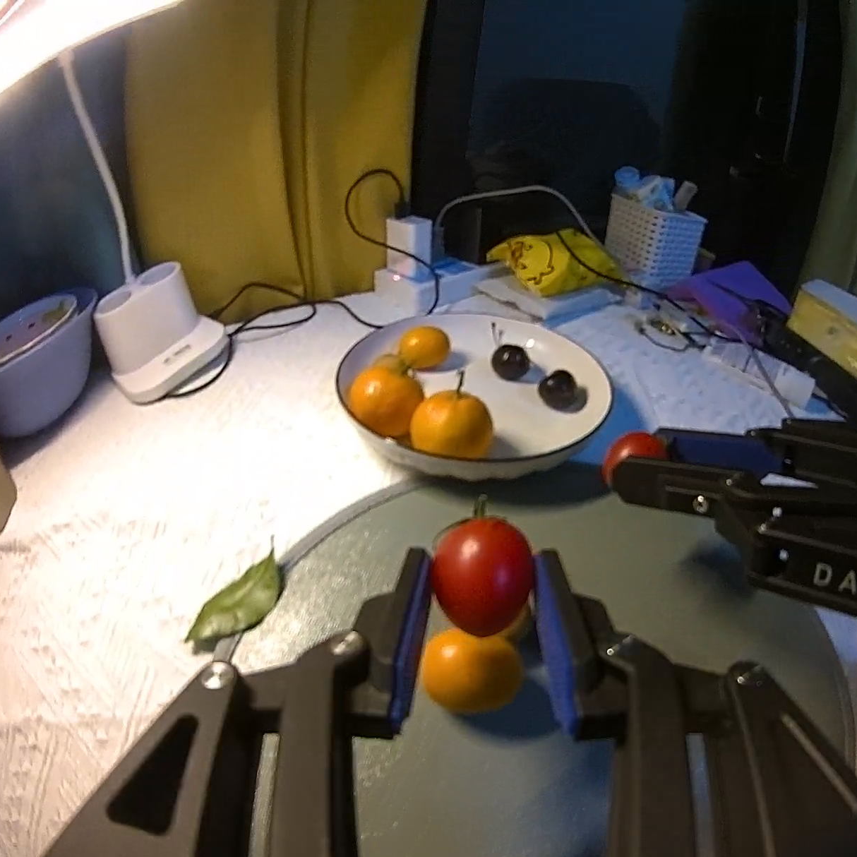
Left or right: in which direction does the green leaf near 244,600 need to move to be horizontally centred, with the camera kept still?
right

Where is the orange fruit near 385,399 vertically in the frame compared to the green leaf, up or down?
up

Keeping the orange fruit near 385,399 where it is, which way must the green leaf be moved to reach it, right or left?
right

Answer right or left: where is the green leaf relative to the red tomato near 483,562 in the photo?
left

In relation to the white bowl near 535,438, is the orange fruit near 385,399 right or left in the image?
left

